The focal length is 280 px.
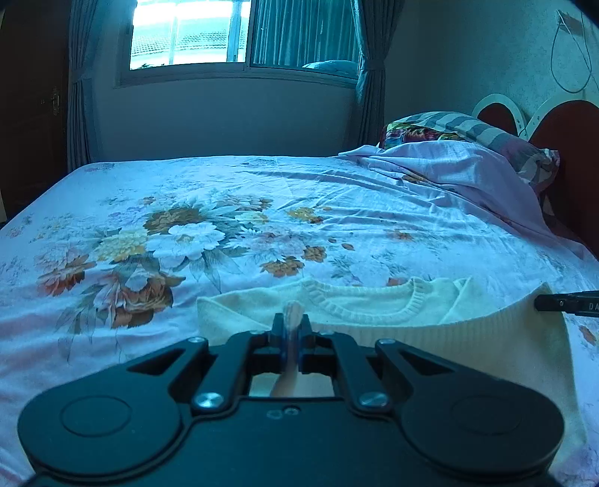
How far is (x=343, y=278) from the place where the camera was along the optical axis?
395mm

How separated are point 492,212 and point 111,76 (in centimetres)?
211.0

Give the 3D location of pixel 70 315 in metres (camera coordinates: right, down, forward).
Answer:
(-0.285, 0.079, 0.268)

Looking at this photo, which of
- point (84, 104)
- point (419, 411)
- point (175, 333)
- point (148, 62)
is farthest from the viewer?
point (148, 62)

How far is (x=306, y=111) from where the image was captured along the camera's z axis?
1685mm

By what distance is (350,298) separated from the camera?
353 mm

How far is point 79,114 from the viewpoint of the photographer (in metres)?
1.162

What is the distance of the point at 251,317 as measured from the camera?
1.001 feet

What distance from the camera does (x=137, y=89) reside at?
133.3 centimetres

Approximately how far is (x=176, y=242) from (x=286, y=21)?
232.9 centimetres

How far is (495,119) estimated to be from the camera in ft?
3.402

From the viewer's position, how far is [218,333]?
0.839ft

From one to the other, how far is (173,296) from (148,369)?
0.276 metres

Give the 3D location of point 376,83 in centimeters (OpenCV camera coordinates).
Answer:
(56.9, -115.5, 157.5)

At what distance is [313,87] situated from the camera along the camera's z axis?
63.85 inches

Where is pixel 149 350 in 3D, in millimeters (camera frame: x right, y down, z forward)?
(-152, 102, 255)

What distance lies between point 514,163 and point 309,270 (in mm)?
871

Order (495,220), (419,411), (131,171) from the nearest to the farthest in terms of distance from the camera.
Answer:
(419,411) < (495,220) < (131,171)

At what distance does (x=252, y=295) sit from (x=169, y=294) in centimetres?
10.9

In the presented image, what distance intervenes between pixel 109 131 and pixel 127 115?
0.517ft

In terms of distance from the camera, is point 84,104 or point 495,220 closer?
point 495,220

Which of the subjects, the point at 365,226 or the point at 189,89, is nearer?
the point at 365,226

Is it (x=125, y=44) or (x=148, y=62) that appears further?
(x=148, y=62)
